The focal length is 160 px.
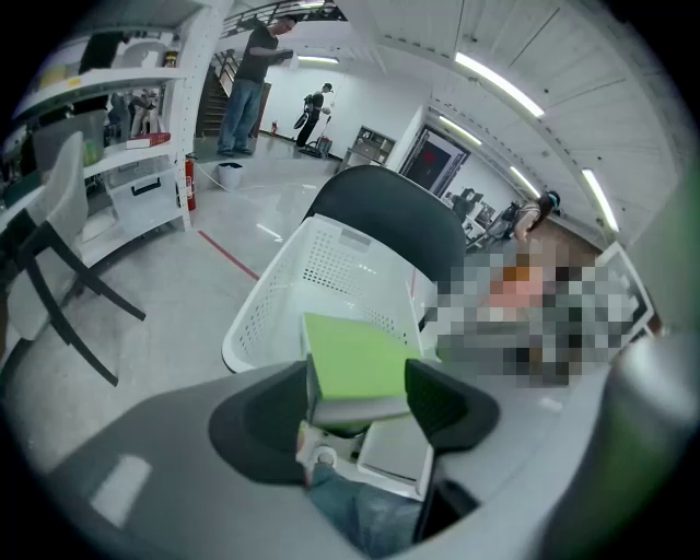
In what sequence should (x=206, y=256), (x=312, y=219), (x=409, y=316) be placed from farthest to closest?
(x=206, y=256) > (x=312, y=219) > (x=409, y=316)

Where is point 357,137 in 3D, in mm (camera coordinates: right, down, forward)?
(40, -3205, 3035)

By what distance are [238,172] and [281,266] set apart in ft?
6.004

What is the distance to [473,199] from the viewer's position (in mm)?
2822

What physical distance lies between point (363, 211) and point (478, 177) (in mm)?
6414

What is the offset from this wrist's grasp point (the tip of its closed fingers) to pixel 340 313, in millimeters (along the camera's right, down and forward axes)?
(-49, 44, 353)

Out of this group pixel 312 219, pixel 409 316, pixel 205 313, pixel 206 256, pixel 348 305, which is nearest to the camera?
pixel 409 316

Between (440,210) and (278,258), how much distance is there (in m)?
0.399

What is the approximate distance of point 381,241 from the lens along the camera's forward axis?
424 millimetres

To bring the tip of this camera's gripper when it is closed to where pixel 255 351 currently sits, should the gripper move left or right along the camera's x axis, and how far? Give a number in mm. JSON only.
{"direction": "left", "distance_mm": 167}

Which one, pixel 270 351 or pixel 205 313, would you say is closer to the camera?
pixel 270 351

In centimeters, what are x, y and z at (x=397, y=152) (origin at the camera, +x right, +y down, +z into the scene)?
(99.3, -299.1, 326.0)

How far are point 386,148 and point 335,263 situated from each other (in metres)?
3.912

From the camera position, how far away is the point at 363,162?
10.788 feet

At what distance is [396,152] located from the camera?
3166 mm

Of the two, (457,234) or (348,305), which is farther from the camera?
(348,305)

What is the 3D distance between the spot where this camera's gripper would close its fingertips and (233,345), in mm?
138

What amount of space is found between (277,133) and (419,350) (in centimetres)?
559.0

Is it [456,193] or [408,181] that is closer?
[408,181]

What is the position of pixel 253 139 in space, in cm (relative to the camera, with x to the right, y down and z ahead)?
(-208.3, -286.2, 243.4)

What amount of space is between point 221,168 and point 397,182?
1847 mm

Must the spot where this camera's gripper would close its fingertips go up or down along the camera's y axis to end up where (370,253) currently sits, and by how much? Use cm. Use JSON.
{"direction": "up", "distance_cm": 12.1}

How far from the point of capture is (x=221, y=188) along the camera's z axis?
4.411 feet

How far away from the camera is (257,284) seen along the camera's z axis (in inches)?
7.63

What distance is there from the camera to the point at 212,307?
0.661 m

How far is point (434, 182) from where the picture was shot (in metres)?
5.166

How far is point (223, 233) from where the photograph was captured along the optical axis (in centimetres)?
99.8
